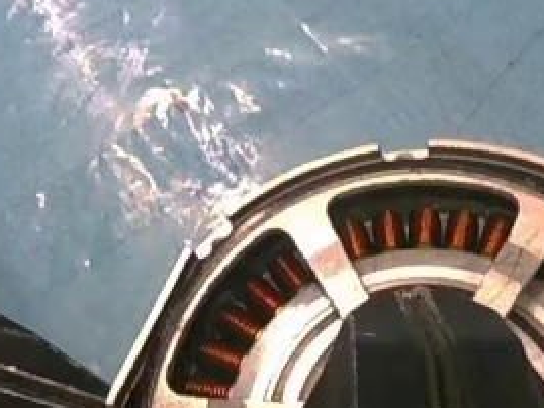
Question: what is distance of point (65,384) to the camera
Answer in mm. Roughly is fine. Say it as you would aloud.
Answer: One hundred forty millimetres.

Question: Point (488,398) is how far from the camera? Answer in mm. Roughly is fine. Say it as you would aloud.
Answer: Seventy millimetres.

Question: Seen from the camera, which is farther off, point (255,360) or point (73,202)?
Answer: Point (73,202).

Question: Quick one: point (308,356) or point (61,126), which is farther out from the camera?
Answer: Point (61,126).

